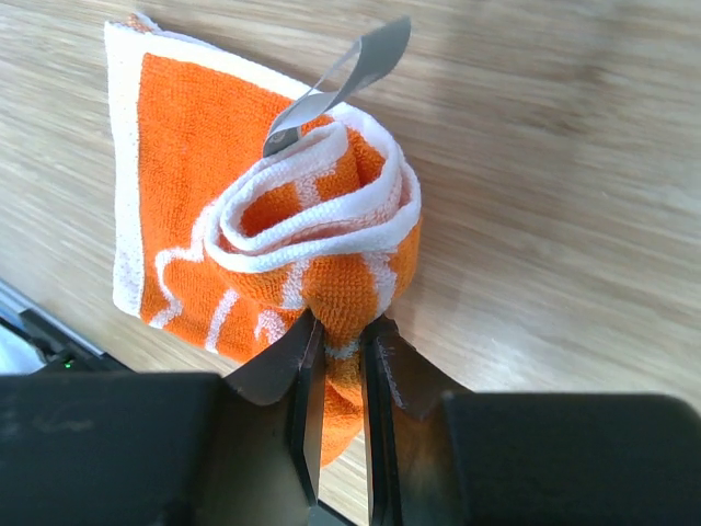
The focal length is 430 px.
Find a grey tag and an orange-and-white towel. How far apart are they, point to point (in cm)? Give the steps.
Grey tag: at (380, 48), depth: about 11.2 cm
Orange-and-white towel: at (237, 240), depth: about 11.0 cm
Gap across the image: about 6.3 cm
Depth gap = 11.2 - 11.0 = 0.2 cm
Straight-line distance = sqrt(gap across the image^2 + depth gap^2) = sqrt(6.3^2 + 0.2^2) = 6.3 cm
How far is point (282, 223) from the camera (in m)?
0.11
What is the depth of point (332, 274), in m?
0.11
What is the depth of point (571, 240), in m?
0.12
